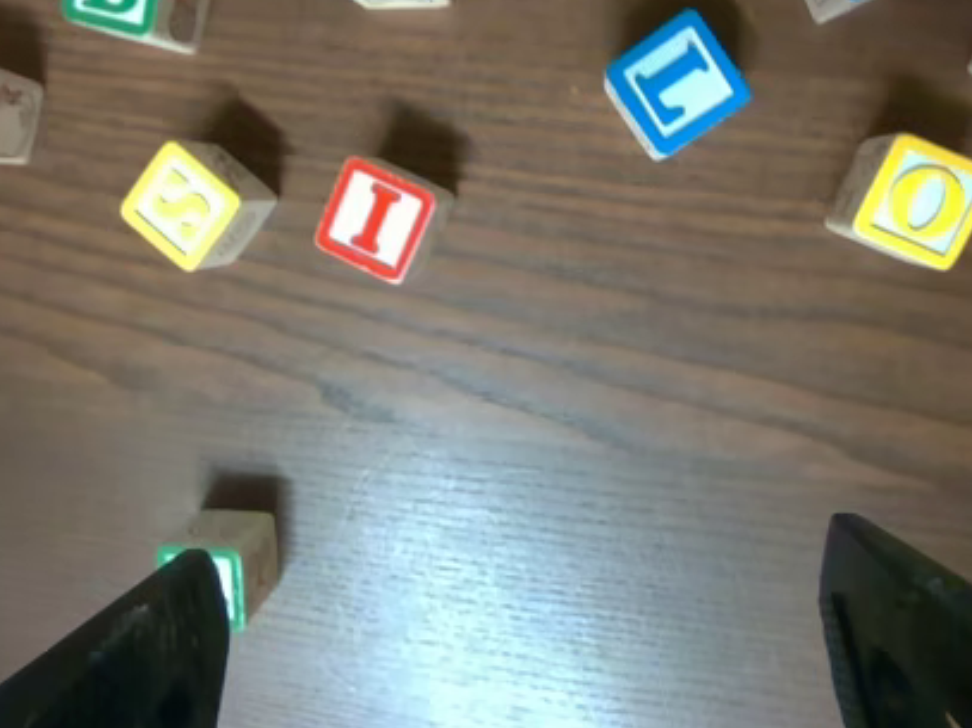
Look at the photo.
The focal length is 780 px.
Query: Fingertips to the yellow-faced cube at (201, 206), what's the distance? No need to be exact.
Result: 18 centimeters
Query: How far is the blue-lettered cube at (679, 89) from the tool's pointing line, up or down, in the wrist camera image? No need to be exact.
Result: 4 centimeters up
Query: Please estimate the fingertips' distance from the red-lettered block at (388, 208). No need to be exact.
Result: 15 centimeters
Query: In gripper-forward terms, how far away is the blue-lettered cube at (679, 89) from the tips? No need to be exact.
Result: 15 centimeters
